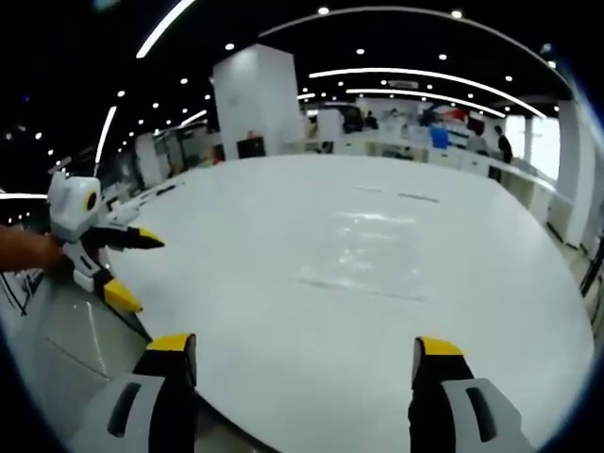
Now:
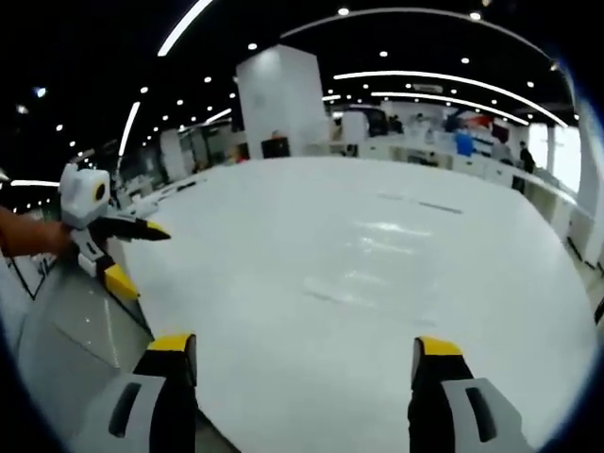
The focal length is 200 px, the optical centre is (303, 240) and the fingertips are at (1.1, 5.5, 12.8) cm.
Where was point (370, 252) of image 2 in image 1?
[354, 241]
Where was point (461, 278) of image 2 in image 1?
[443, 262]
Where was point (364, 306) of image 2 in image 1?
[354, 291]
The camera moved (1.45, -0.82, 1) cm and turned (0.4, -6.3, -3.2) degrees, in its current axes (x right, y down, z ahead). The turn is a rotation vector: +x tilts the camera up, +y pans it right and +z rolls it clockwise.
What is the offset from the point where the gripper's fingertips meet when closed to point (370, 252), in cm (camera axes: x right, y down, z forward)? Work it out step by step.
In image 1: (354, 241)
Lens distortion: small
Corrected for the turn = (354, 241) rotated by (-0.4, 6.3, 3.2) degrees = (378, 246)
Shift in x = 378 - 370 = 8 px, too small to triangulate
Depth ≈ 30.5 cm
Right of the camera ≈ 10.7 cm
Down from the camera ≈ 1.9 cm
Offset = (right, down, depth) - fingertips = (10.7, 1.9, 30.5) - (1.1, 5.5, 12.8) = (9.6, -3.6, 17.7) cm
Would closing now pinch that exact spot? no
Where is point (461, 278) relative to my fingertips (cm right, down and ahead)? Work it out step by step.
In image 1: (443, 262)
Lens distortion: too large to triangulate
Depth ≈ 22.0 cm
Right of the camera ≈ 22.9 cm
Down from the camera ≈ 5.5 cm
Offset = (right, down, depth) - fingertips = (22.9, 5.5, 22.0) - (1.1, 5.5, 12.8) = (21.8, 0.0, 9.2) cm
Would closing now pinch that exact spot? no
